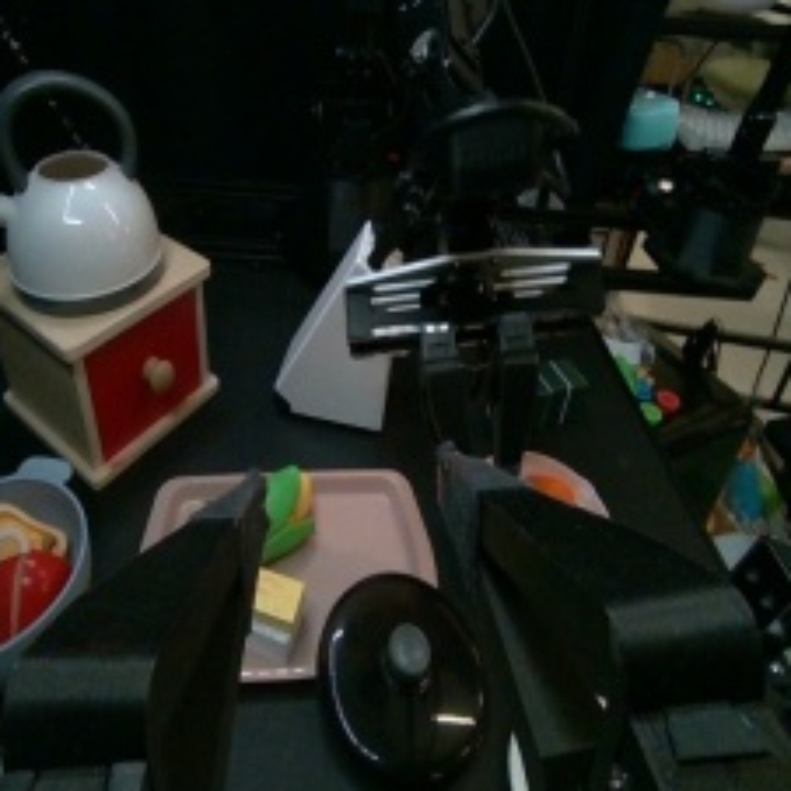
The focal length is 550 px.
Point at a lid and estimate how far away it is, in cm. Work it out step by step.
Position in the image: (400, 677)
Opposite edges: (320, 680), (481, 680)
Span in the image = 481 - 320 = 161 px
Real span: about 10.2 cm
Depth = focal length * real span / span in the image = 550 * 10.2 / 161 = 34.8 cm
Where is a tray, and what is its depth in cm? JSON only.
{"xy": [365, 523], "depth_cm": 45.4}
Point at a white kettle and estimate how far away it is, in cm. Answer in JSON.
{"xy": [82, 236], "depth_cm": 41.2}
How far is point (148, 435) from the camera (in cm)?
48.8
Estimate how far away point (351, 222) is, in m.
0.67
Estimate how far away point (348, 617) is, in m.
0.37
